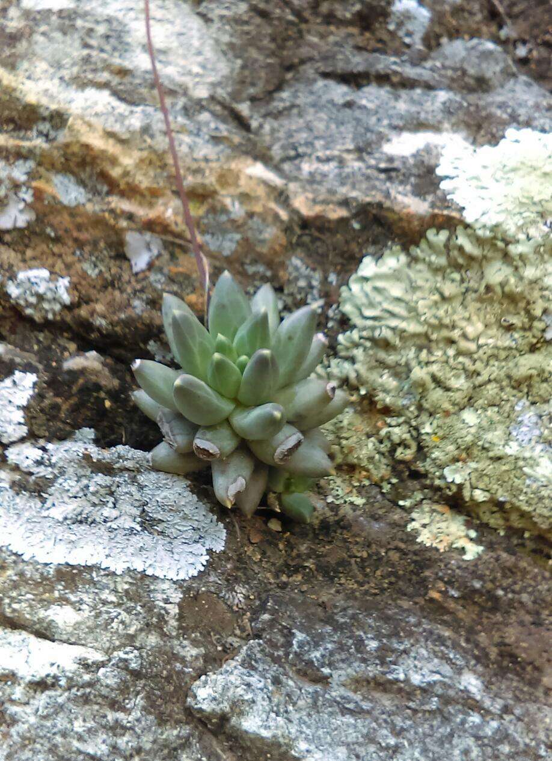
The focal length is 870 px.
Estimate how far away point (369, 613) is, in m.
0.225
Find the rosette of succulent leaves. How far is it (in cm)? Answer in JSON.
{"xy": [242, 400], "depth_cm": 22.6}
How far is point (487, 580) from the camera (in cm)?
23.6
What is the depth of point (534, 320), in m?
0.247
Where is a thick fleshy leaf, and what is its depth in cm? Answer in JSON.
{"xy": [294, 342], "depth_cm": 22.6}
